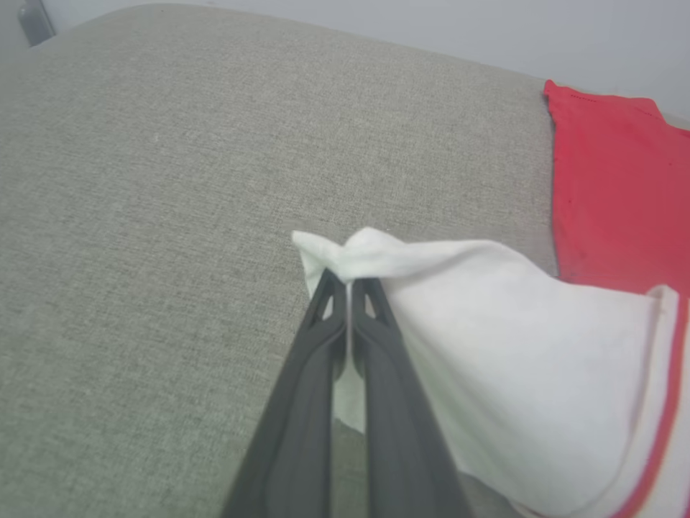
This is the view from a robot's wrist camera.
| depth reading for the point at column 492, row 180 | 20.8 cm. |
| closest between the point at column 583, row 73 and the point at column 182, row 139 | The point at column 182, row 139. |
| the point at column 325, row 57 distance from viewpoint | 29.9 cm. |
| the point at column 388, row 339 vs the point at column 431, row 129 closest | The point at column 388, row 339. |
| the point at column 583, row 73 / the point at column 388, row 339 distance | 61.4 cm. |
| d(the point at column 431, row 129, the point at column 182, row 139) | 15.9 cm. |
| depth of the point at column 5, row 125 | 20.8 cm. |
